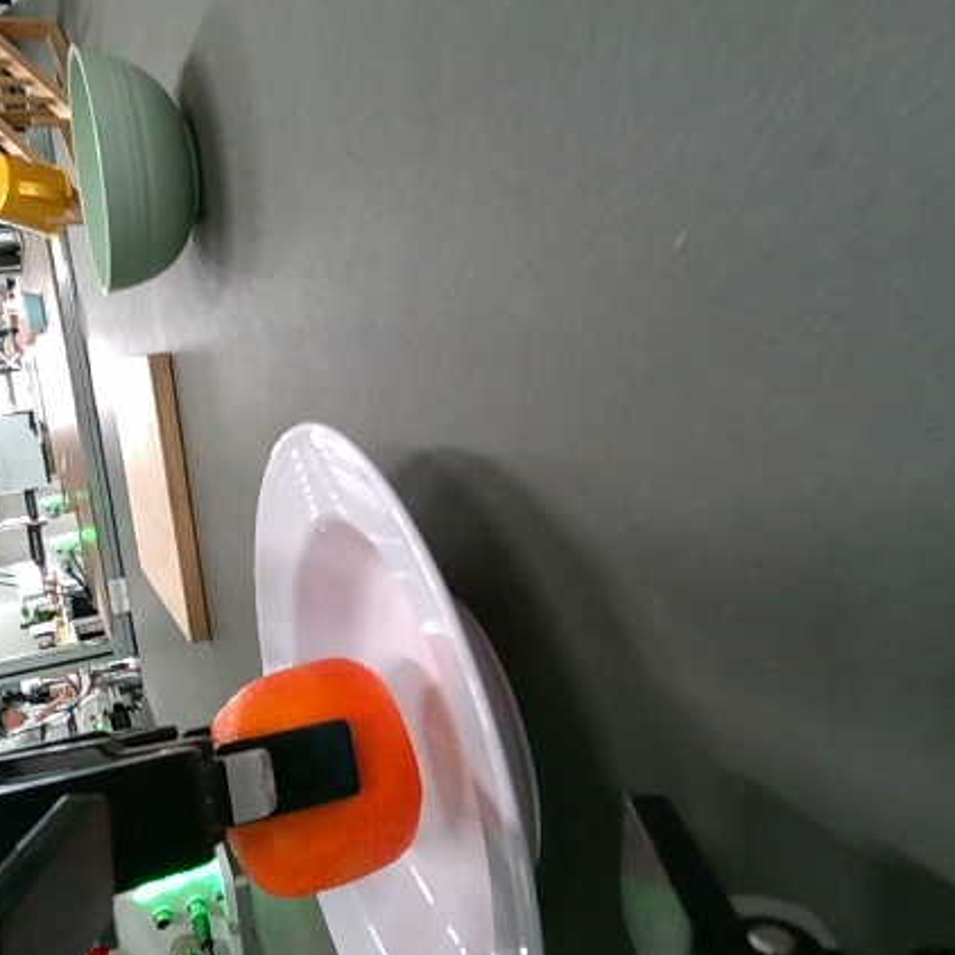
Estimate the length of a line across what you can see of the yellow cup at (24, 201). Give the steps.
True size ≈ 6.4 cm
Opposite edges: (19, 224), (35, 163)
Size in pixels = √((35 - 19)² + (224 - 163)²) = 63 px
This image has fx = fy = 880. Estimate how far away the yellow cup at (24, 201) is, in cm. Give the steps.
Depth = focal length × true size / size in pixels = 880 × 6.4 / 63 = 89.4 cm
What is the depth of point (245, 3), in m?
0.366
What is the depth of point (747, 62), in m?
0.141
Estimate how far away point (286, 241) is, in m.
0.366
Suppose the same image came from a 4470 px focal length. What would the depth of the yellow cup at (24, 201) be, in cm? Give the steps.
Depth = focal length × true size / size in pixels = 4470 × 6.4 / 63 = 454.1 cm
